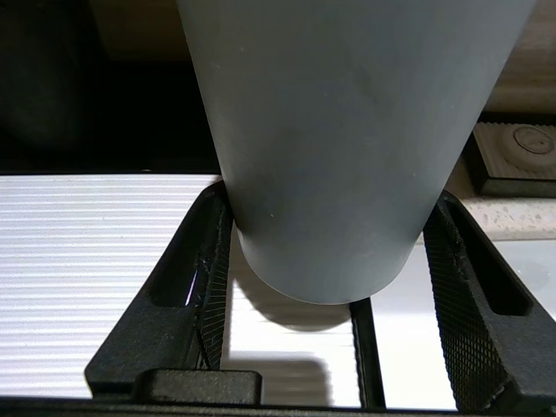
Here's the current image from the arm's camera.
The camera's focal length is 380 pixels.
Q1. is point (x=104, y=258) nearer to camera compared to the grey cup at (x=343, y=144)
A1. no

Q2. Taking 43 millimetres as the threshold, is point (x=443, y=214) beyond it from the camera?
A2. yes

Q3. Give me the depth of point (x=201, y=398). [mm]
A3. It's roughly 60 millimetres from the lens.

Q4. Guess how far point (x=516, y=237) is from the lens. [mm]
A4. Depth: 272 millimetres.

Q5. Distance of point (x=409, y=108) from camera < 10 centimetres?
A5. yes

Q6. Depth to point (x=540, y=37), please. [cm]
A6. Around 27.8 centimetres.

